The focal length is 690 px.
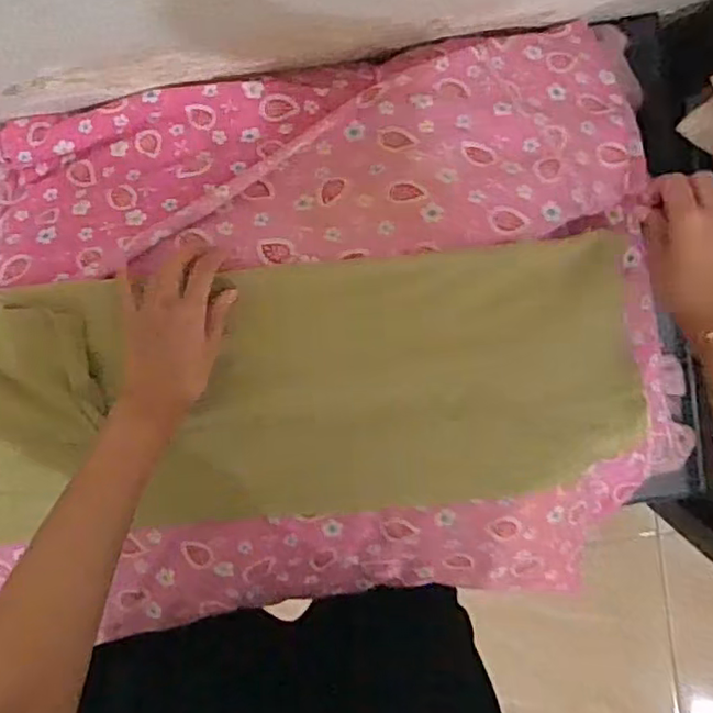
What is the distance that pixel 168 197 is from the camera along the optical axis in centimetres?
56.7

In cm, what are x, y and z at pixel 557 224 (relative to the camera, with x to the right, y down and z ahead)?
(15.6, -10.7, 57.4)

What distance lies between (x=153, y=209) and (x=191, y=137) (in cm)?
7.9

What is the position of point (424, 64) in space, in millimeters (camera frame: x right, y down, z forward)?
(55, -250, 589)

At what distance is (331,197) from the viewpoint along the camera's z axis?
0.56 meters

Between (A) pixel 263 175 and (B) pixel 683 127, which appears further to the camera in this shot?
(B) pixel 683 127

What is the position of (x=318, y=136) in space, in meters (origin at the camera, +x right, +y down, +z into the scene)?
(-0.035, -0.187, 0.576)

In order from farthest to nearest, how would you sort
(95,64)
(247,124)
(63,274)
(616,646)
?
(616,646)
(247,124)
(63,274)
(95,64)

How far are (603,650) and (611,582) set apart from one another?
0.11 meters

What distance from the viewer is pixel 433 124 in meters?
0.57

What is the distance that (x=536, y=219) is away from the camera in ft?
1.85

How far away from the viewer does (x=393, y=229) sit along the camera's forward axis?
0.55 m

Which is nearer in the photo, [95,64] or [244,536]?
[95,64]

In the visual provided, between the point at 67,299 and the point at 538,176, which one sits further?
the point at 538,176

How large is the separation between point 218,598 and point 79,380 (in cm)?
24.0

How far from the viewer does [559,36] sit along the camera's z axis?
65.0cm

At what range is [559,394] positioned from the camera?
60.3 cm

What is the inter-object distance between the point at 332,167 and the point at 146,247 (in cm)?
16.6

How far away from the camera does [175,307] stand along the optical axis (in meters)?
0.49

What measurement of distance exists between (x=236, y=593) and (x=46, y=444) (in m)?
0.22

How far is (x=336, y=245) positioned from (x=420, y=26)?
19.2 cm

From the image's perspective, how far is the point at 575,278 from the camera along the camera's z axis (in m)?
0.58

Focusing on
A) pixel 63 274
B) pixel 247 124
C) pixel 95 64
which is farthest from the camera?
pixel 247 124
